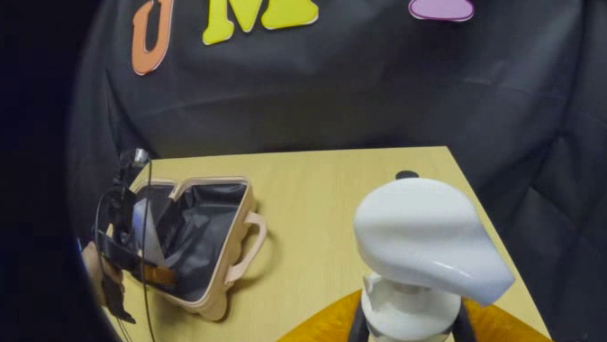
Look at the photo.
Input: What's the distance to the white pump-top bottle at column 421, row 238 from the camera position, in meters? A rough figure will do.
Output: Close to 0.07 m.
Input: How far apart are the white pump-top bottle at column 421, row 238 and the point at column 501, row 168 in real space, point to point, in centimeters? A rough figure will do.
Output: roughly 87 cm
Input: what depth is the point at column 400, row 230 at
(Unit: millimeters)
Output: Its depth is about 73 mm.
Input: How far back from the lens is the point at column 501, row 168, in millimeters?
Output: Somewhere near 724 mm.
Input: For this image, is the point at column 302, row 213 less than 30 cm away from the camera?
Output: No.
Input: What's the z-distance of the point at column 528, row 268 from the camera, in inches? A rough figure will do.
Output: About 32 in.
